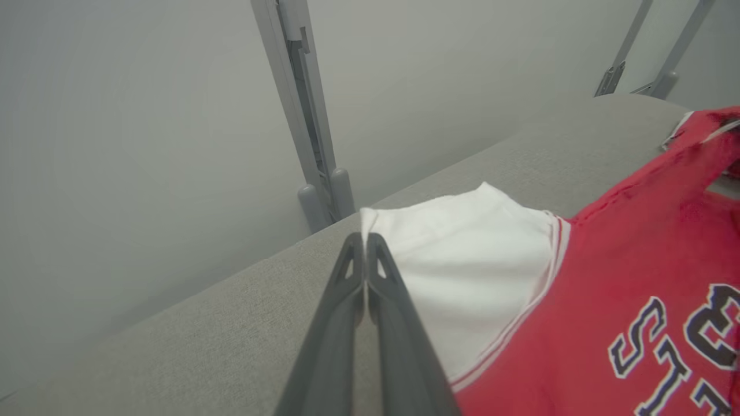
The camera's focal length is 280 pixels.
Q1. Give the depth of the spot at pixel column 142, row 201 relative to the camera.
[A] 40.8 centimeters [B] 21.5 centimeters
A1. A

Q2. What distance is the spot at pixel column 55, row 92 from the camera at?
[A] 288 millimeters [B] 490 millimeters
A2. A

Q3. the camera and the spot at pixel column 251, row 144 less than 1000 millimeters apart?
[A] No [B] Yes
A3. B

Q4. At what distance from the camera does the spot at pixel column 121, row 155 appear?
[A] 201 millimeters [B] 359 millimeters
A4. B

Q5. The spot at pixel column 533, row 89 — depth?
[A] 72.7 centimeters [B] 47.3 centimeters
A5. A

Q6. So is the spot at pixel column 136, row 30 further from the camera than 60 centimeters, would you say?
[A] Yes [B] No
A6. B

